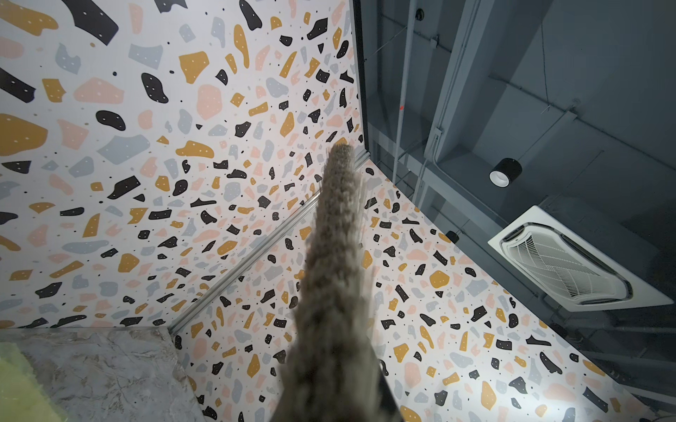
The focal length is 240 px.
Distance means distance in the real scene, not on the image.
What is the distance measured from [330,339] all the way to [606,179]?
231.4cm

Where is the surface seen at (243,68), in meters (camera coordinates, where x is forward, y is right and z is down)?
(0.456, -0.174, -0.277)

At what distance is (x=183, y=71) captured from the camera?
0.400 m

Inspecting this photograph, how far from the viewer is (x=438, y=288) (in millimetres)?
800

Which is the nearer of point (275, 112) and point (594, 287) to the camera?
point (275, 112)

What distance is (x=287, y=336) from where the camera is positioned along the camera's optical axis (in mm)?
799

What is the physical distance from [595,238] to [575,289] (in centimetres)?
40.0

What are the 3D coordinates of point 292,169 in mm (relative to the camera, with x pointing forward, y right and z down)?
(736, -129, -154)

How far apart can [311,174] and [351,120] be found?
0.215 m

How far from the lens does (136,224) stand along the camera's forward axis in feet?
1.698

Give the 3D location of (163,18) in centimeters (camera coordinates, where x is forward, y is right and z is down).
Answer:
(34.4, -24.5, -27.7)

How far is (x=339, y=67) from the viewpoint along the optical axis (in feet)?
1.993

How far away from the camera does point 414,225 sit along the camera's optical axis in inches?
34.73

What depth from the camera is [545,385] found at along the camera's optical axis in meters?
0.670

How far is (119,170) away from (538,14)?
206.1cm

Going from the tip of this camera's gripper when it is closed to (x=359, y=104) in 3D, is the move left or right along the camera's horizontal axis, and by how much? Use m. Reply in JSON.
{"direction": "right", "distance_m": 0.084}

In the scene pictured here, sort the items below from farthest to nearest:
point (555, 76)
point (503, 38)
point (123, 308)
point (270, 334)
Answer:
point (503, 38)
point (555, 76)
point (270, 334)
point (123, 308)

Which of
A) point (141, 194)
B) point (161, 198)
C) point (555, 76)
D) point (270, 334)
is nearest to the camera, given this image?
point (141, 194)

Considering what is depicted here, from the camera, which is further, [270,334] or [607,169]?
[607,169]

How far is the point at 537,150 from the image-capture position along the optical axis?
1798mm

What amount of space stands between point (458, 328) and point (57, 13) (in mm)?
1020

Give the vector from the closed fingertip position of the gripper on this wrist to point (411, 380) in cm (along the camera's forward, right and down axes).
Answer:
(62.4, 23.6, 39.4)

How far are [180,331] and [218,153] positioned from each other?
0.661 metres

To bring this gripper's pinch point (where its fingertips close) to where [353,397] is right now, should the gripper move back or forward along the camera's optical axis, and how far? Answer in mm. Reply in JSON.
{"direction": "back", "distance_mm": 41}

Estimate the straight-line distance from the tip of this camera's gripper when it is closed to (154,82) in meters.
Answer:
0.486

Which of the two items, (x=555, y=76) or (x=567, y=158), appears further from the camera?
(x=567, y=158)

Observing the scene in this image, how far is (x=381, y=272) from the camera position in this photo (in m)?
0.839
